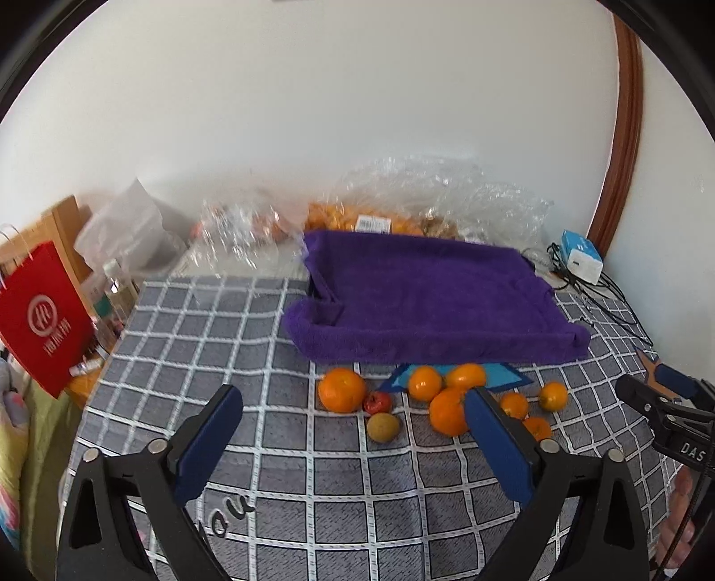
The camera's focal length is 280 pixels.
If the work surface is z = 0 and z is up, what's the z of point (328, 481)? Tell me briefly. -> It's 0.000 metres up.
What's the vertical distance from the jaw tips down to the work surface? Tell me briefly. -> I'd estimate 0.101 metres.
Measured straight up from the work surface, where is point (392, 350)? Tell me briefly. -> It's 0.018 metres up.
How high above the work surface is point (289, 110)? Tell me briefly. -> Its height is 0.216 metres.
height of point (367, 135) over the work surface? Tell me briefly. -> Its height is 0.167 metres.
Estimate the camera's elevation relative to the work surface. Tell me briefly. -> It's 0.213 metres up.
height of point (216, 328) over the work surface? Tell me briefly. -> Its height is 0.000 metres.
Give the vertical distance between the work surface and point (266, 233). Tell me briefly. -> Its height is 0.041 metres.
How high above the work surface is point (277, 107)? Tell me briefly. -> Its height is 0.224 metres.
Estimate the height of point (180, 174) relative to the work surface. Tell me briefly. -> Its height is 0.105 metres.
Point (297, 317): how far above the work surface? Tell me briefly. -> Its height is 0.037 metres.
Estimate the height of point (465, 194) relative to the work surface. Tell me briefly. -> Its height is 0.088 metres.
